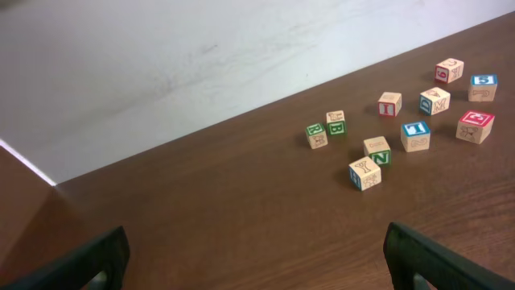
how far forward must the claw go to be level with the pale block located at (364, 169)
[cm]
23.4 centimetres
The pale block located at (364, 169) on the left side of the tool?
no
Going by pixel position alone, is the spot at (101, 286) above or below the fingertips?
below
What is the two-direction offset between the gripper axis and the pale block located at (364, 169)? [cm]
right 14.5 centimetres and down 11.3 centimetres
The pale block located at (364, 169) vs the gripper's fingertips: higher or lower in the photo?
higher
